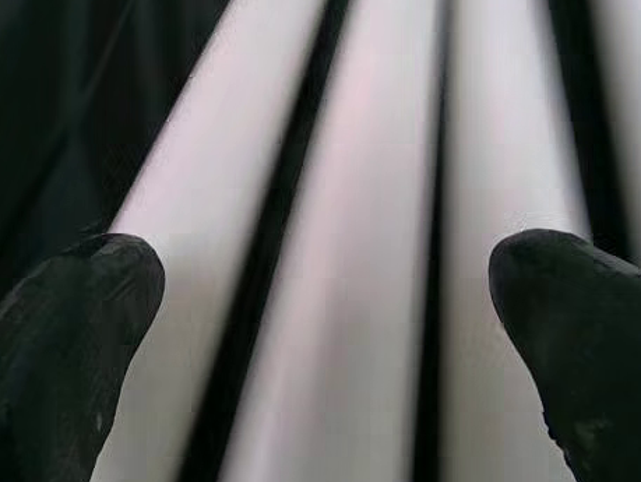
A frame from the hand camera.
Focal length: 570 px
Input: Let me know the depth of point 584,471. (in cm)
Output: 8.1
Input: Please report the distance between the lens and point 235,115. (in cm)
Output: 14.6
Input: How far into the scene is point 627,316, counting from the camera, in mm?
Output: 70
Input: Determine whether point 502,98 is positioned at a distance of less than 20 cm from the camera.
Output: yes
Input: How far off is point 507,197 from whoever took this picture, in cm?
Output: 14.2
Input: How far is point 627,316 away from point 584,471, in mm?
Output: 25
